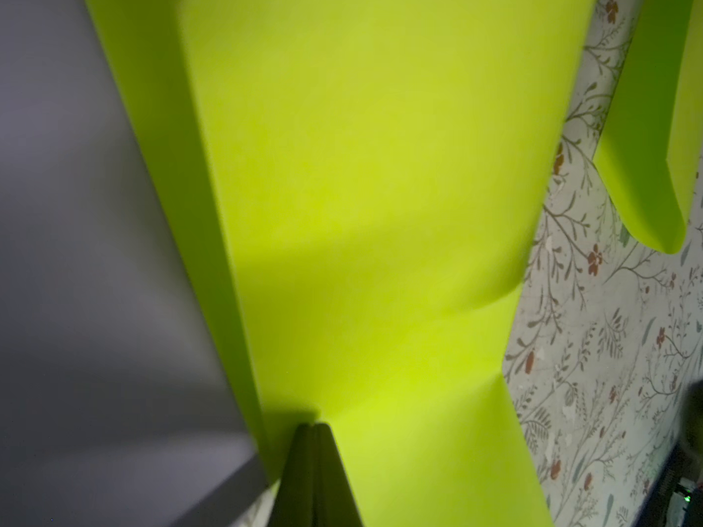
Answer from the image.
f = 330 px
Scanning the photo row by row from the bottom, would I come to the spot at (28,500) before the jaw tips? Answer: yes
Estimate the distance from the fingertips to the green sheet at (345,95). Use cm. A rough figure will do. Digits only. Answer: 8
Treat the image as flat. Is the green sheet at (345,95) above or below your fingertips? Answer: above
